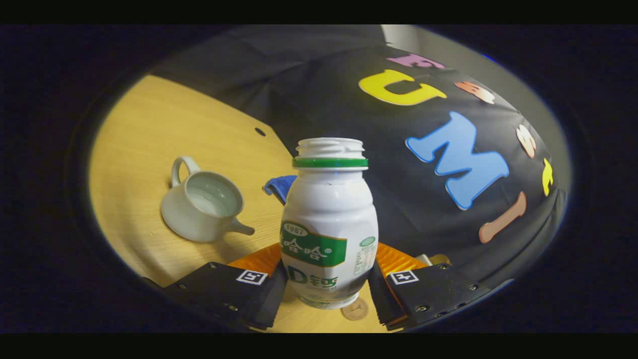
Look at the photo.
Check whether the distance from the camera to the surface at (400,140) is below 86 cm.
yep
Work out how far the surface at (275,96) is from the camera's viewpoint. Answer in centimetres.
Roughly 59 cm.
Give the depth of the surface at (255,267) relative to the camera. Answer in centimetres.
The depth is 8 cm.
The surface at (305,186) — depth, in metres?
Its depth is about 0.08 m.
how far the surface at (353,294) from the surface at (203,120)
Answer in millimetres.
Looks like 516 mm.
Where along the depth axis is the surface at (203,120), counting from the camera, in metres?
Its depth is about 0.29 m.
